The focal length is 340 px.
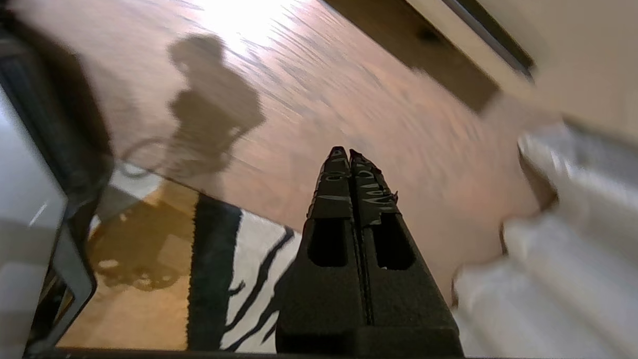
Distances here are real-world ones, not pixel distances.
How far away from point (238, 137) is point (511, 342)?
730 mm

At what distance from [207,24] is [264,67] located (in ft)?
0.343

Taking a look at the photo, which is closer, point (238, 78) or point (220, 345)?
point (238, 78)

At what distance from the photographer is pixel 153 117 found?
548 mm

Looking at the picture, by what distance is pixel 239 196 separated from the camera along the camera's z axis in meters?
0.638

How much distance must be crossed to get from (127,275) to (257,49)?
493 millimetres

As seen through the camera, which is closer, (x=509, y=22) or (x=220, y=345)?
(x=509, y=22)

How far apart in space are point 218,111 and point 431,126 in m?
0.405

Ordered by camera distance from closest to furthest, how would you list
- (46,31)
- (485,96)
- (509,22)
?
(509,22)
(46,31)
(485,96)

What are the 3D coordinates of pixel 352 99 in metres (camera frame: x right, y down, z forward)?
(0.060, -0.144, 0.610)

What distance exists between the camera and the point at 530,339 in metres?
0.729

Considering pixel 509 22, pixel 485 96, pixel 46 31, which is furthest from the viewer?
pixel 485 96

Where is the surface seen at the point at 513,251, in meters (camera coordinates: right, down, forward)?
(0.476, 0.177, 0.826)

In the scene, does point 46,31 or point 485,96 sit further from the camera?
point 485,96

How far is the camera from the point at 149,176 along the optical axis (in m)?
0.584

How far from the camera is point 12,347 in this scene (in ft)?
1.293

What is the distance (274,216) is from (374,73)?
32.9 centimetres

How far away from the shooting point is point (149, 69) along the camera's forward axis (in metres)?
0.520

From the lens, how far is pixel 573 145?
0.654 m

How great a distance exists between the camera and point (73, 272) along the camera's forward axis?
15.50 inches

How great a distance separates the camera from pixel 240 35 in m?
0.528

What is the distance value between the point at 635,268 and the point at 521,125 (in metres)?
0.345

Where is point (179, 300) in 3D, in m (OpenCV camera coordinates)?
(-0.293, 0.253, 0.701)
